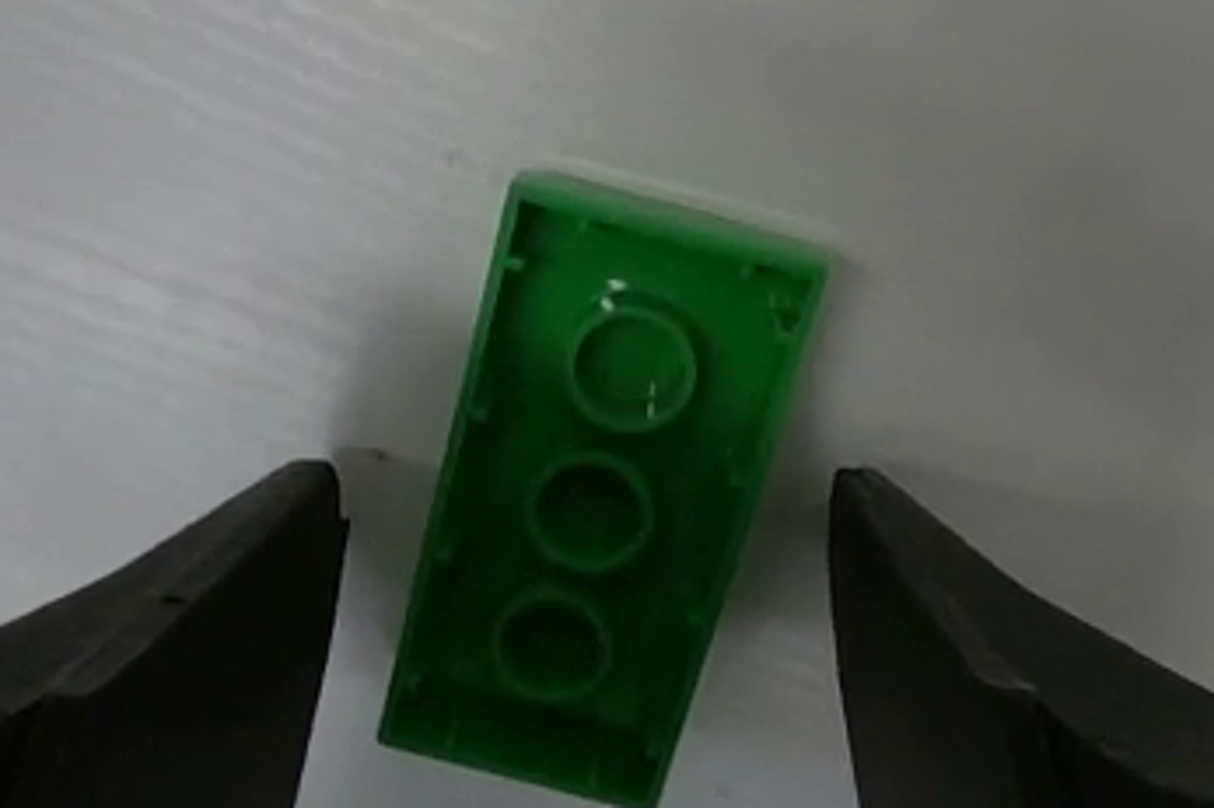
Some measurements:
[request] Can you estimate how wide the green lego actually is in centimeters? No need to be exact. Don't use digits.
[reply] three centimetres
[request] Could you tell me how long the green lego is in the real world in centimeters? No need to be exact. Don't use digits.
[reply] six centimetres
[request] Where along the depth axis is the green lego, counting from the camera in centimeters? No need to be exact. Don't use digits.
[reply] fourteen centimetres
